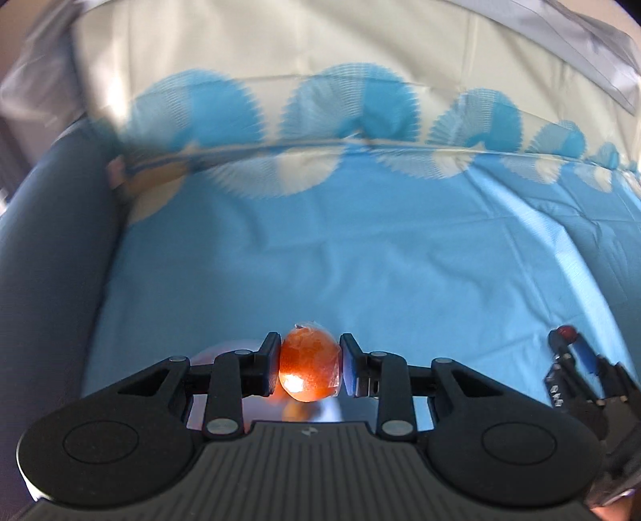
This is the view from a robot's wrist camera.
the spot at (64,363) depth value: 27 cm
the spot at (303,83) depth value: 44 cm
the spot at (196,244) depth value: 43 cm
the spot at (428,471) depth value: 4 cm
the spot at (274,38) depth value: 38 cm
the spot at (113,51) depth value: 32 cm
